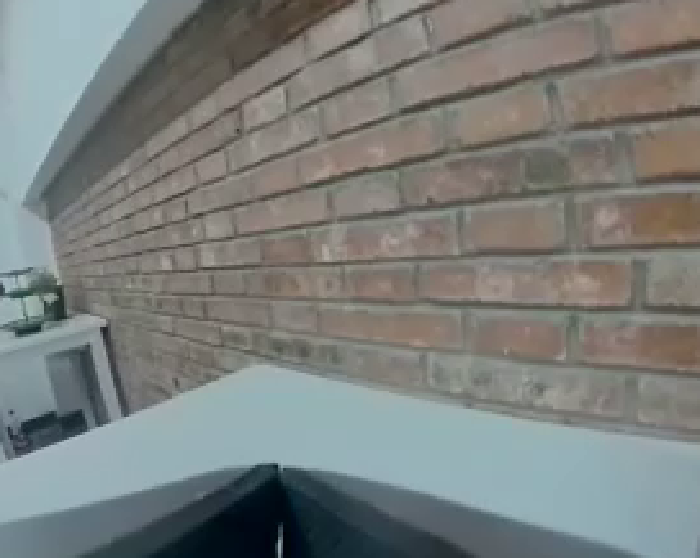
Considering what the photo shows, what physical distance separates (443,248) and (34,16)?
168.2 centimetres

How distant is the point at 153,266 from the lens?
0.96 m

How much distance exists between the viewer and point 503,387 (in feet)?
1.46

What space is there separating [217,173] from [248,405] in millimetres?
439

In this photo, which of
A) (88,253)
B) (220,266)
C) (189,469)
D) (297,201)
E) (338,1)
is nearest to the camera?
(189,469)

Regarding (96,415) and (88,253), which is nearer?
(88,253)

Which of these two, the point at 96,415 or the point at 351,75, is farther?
the point at 96,415

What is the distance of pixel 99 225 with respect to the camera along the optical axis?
120.9 centimetres

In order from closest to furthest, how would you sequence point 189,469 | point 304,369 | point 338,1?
point 189,469 < point 338,1 < point 304,369

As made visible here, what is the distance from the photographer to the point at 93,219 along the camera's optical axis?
4.072ft

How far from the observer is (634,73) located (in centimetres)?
30.3

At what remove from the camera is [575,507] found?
0.28 m

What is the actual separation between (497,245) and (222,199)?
0.52 meters

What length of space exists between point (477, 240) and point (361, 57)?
0.28 meters

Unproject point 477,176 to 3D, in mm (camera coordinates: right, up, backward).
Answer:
(142, 113, -420)

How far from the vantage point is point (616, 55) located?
0.31 meters

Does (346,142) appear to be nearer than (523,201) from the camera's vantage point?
No

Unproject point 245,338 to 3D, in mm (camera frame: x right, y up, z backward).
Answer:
(-206, -118, -747)

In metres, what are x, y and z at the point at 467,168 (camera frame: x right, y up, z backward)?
(0.132, 0.123, -0.425)

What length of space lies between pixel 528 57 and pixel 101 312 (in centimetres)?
159.9

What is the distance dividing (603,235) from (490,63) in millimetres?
211

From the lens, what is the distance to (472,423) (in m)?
0.44

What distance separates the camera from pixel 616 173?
0.34m
